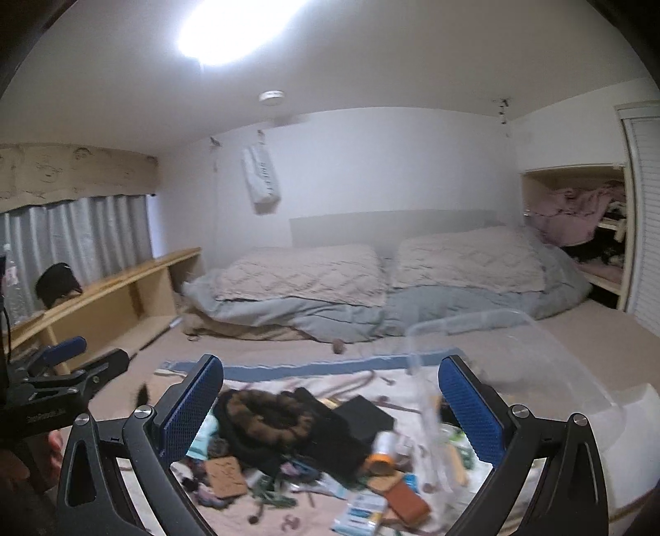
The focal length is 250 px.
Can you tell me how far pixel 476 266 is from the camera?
0.889 meters

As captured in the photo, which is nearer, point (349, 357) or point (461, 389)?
point (461, 389)

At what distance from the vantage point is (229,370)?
712mm

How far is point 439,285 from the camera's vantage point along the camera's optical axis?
0.891m

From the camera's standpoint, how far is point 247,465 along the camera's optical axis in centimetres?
33.5

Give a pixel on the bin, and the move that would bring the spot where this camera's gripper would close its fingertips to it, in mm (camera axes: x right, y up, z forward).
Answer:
(495, 363), offset (445, -185, 437)

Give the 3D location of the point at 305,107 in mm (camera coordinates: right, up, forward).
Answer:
(-132, 872, 1047)

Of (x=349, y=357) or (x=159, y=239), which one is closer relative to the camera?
(x=349, y=357)

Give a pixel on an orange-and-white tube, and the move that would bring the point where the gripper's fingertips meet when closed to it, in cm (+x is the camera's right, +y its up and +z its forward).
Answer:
(381, 451), offset (7.9, -24.1, 21.5)

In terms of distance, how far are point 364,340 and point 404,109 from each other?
1.186m

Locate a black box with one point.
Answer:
(363, 420)

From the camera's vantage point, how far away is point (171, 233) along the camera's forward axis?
1.313 m

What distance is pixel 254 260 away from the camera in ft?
3.433

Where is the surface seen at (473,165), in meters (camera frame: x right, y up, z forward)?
(0.793, 0.660, 1.159)

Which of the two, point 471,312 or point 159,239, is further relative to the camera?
point 159,239

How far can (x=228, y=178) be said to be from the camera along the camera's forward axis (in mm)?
1226

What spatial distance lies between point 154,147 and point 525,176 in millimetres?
2198

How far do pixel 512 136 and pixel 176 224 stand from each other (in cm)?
213.0

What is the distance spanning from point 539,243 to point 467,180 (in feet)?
1.742

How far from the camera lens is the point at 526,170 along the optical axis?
3.452 ft
